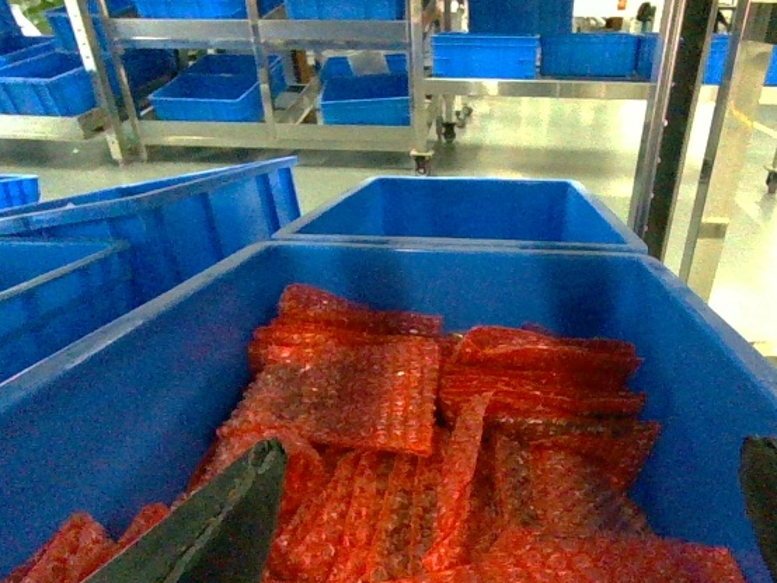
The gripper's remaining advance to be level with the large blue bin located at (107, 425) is 144mm.
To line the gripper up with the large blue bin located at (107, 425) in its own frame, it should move 188mm to the left and 112mm down.
